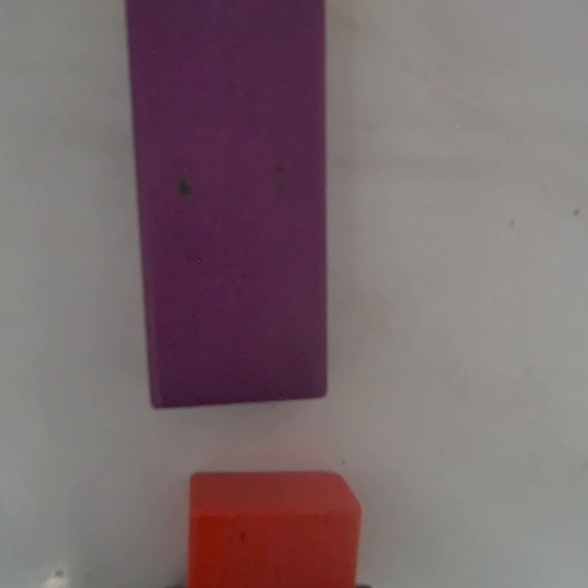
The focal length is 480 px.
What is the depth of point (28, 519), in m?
0.090
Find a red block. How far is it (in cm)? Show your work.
Location: (276, 526)
Endpoints: (188, 576), (355, 576)
Size in pixels = 355 − 188 = 167 px
True size ≈ 2.8 cm
Depth = focal length × true size / size in pixels = 480 × 2.8 / 167 = 8.0 cm
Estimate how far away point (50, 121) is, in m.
0.079
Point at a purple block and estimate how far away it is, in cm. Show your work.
Location: (227, 34)
Endpoints: (137, 189), (325, 179)
Size in pixels = √((325 − 137)² + (189 − 179)²) = 188 px
True size ≈ 2.8 cm
Depth = focal length × true size / size in pixels = 480 × 2.8 / 188 = 7.1 cm
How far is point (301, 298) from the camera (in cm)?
7.6
